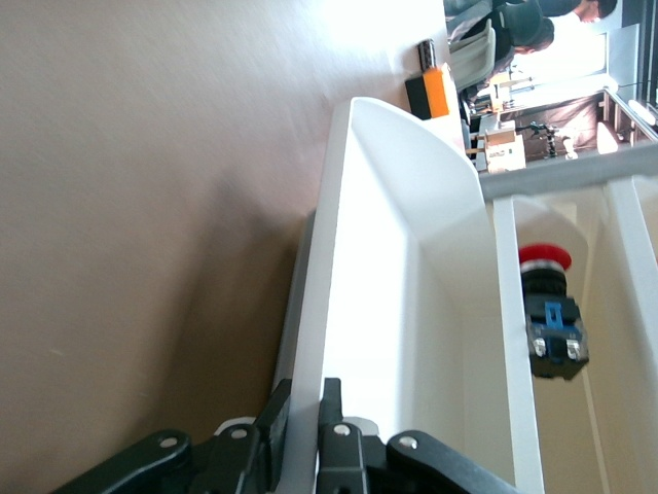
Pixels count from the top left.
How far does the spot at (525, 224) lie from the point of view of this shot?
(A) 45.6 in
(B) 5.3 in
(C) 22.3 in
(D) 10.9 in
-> D
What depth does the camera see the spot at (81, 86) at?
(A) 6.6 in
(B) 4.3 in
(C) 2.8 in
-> A
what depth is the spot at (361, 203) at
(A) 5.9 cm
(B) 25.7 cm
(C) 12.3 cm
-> B
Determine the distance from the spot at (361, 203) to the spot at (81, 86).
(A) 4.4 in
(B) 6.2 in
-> B
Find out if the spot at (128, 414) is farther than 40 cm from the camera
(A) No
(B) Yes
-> A
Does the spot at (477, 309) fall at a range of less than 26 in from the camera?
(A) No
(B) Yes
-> B
